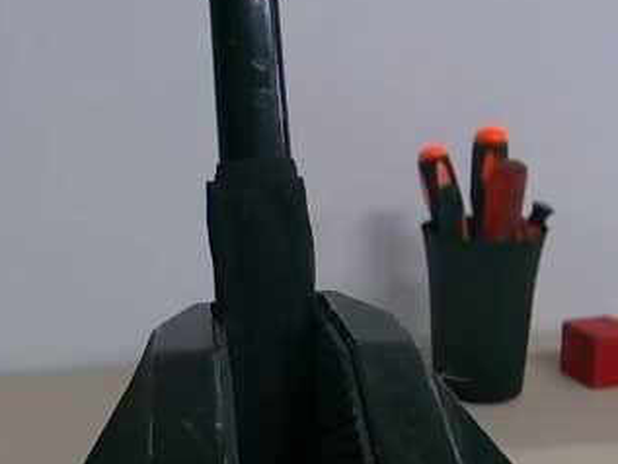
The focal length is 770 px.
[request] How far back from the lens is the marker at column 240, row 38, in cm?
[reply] about 10.0 centimeters
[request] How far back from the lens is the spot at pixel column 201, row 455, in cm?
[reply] about 6.5 centimeters
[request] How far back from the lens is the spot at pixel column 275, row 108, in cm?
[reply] about 10.0 centimeters
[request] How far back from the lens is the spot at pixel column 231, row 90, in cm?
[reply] about 10.0 centimeters
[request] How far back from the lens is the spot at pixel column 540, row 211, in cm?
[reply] about 54.9 centimeters
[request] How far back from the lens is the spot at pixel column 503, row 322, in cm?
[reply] about 54.4 centimeters
